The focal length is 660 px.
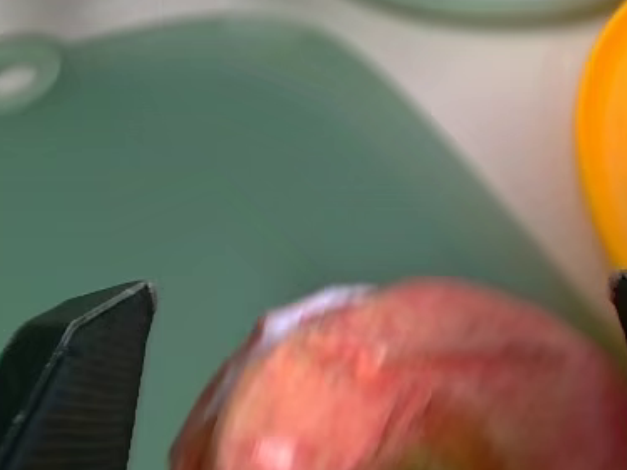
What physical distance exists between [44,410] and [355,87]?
0.171 m

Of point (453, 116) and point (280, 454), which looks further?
point (453, 116)

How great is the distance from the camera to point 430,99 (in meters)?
0.214

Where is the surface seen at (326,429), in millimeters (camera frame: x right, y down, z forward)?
(2, 26, 89)

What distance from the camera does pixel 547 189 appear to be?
195 mm

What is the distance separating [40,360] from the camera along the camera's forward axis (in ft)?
0.224

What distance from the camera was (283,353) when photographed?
0.097 metres

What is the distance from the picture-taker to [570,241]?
0.186 metres

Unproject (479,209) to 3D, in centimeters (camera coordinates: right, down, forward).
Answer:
(4.8, -0.7, 19.1)

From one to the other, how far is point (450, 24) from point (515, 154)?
2.32 inches

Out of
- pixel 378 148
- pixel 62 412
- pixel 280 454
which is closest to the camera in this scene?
pixel 62 412

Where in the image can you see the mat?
(208, 166)

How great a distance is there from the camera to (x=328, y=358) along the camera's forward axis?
0.095 m

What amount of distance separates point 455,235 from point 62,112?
5.14 inches

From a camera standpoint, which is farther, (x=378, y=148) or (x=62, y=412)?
(x=378, y=148)

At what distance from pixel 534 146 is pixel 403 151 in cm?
4.0

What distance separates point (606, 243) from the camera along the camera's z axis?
17.8 cm

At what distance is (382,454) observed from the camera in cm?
8.8
